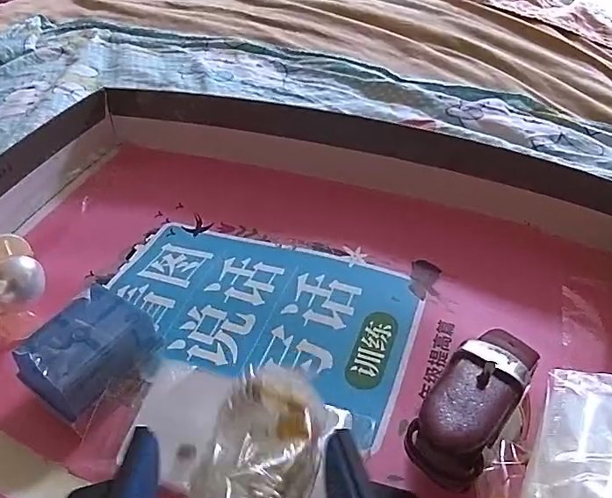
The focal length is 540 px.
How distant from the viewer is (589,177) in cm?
23.3

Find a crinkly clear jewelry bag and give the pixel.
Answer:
[255, 481]

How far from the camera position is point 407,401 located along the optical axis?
175 mm

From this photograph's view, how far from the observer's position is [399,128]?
0.845 feet

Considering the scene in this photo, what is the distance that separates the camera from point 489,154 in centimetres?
24.7

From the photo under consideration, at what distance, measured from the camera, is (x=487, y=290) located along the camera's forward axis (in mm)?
219

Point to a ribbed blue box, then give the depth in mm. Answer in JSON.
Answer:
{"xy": [89, 354], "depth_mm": 156}

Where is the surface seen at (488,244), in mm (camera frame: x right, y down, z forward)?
(85, -3, 241)

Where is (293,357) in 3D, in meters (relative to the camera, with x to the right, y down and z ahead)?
(-0.004, 0.038, 0.188)

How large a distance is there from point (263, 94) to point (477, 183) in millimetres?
185

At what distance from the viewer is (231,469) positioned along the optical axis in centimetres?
11.1

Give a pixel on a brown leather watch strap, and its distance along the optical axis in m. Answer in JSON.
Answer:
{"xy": [475, 402], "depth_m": 0.095}

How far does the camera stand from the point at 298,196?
0.879ft

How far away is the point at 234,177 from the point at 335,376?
136 mm

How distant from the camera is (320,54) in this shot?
0.440m

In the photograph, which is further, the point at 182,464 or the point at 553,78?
the point at 553,78

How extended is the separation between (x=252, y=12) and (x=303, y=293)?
456 millimetres

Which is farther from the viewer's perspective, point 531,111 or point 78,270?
point 531,111

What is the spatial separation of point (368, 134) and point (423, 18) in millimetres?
372

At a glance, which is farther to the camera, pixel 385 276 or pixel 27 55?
pixel 27 55
